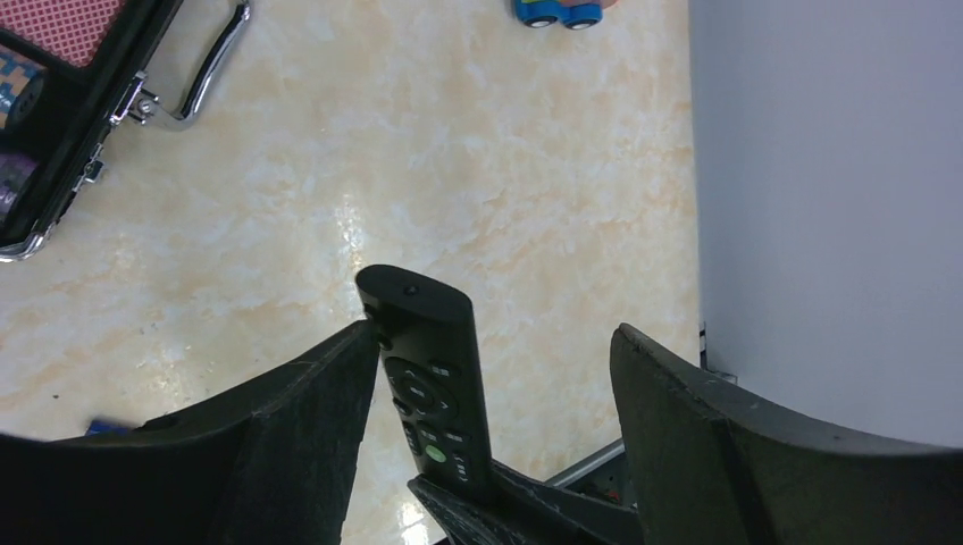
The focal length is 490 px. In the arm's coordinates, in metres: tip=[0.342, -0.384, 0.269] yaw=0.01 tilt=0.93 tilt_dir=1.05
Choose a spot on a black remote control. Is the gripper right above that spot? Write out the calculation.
Black remote control: pixel (419, 311)
Spot straight below the gripper: (297, 269)
Offset right in the picture: about -0.023 m (measured in the arm's xy plane; from this camera angle, the point appears right of the landing spot)
Offset up in the picture: about 0.010 m (measured in the arm's xy plane; from this camera angle, the point appears below the landing spot)
Picture right, in the arm's axes = (cos(yaw), sin(yaw)) = (cos(0.01), sin(0.01)) = (1.000, 0.010)
Picture up, in the arm's axes = (-sin(yaw), cos(yaw)) = (-0.010, 1.000)
Move = offset right * picture right + offset up * picture up = -0.023 * (1.000, 0.010) + 0.010 * (-0.010, 1.000) = (-0.023, 0.010) m
New position = tip + move = (0.342, -0.384) + (-0.023, 0.010) = (0.319, -0.374) m
Length of the move = sqrt((-0.023)^2 + 0.010^2) = 0.025 m
Lined up (within 0.02 m)? 0.025 >= 0.02, so no
